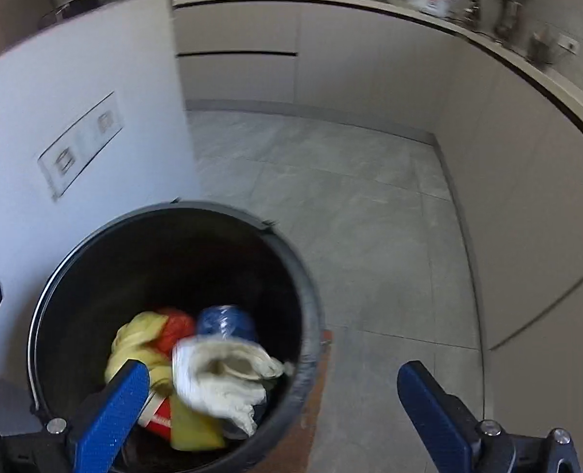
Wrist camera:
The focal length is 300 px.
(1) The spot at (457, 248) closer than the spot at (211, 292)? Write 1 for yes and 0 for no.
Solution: 0
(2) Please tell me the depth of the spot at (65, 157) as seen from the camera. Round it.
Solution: Approx. 32 cm.
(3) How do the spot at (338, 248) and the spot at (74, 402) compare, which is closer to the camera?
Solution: The spot at (74, 402).
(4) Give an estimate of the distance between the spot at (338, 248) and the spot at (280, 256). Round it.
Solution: Approx. 89 cm.
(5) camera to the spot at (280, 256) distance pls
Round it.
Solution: Approx. 22 cm.
